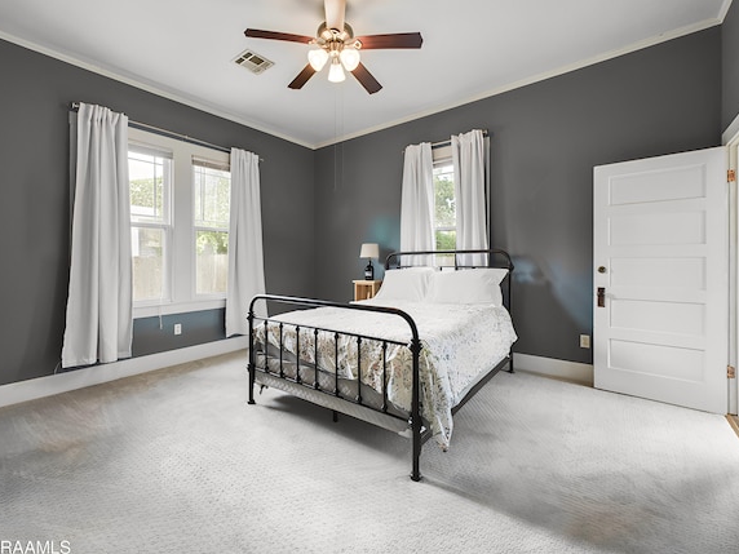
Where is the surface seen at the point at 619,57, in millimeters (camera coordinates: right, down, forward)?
(2196, -1941, 3125)

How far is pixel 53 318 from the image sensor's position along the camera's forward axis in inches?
114

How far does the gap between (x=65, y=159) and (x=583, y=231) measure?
15.4ft

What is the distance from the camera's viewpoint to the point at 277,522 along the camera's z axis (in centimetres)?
158

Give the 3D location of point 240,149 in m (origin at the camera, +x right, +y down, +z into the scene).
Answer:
(-1.62, -1.60, 4.27)

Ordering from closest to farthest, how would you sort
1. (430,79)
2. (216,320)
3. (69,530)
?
(69,530) < (430,79) < (216,320)

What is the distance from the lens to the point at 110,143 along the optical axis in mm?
3102

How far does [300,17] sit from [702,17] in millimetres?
3047

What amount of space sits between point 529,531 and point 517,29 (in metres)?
3.29

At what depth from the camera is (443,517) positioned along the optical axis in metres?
1.63

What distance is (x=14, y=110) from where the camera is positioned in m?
2.64

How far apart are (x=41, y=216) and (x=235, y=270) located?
1825mm

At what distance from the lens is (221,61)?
9.98 feet

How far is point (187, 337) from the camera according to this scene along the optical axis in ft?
12.7

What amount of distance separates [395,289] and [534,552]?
2.60 metres

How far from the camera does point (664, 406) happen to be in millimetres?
2847

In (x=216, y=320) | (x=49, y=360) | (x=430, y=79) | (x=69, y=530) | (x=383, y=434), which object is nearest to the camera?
(x=69, y=530)

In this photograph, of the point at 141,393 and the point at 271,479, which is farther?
the point at 141,393

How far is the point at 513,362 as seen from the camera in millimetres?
3730

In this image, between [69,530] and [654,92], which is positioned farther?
[654,92]

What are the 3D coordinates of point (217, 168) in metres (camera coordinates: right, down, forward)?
(-1.83, -1.30, 4.09)

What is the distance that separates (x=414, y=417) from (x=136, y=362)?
3.01 m

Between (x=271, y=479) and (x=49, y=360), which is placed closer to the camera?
(x=271, y=479)
